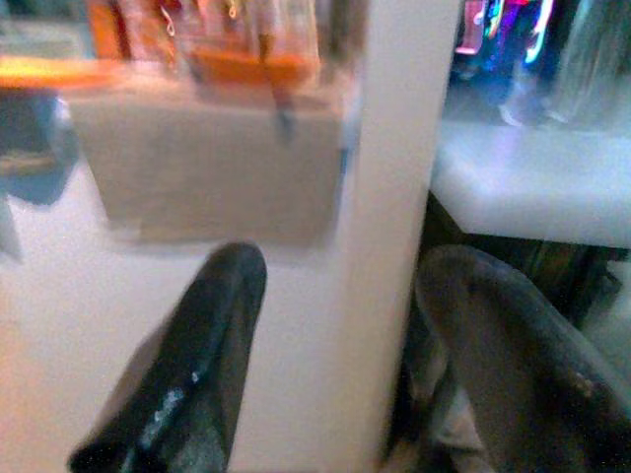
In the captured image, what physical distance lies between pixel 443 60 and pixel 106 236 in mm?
478

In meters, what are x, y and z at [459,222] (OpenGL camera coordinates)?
(0.150, 0.011, -0.413)

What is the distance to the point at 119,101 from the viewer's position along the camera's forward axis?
43.6 cm

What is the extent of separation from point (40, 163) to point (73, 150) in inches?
2.06

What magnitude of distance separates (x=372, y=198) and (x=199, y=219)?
22.3 centimetres

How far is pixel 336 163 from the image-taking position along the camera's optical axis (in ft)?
1.543

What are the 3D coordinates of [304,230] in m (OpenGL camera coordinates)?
(-0.015, 0.003, -0.523)

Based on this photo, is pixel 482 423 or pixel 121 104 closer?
pixel 482 423

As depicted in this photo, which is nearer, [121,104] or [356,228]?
[121,104]

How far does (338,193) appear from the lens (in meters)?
0.493

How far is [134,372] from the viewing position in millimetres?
60

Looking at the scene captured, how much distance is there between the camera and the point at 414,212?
1.651ft

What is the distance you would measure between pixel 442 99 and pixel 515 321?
41.5 cm

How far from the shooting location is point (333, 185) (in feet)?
1.597

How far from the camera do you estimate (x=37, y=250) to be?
0.564 meters

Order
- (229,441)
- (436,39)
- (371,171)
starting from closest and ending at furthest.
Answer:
(229,441), (436,39), (371,171)

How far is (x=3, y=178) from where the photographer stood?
503 millimetres

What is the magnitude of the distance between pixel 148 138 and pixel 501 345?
0.464 metres

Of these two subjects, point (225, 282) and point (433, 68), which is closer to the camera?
point (225, 282)

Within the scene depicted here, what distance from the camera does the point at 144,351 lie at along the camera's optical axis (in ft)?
0.207

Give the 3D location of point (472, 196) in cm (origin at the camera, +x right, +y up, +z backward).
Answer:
(15.2, 3.4, -38.4)

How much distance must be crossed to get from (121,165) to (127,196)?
0.145 feet

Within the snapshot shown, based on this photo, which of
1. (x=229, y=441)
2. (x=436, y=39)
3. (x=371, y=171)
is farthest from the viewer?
(x=371, y=171)
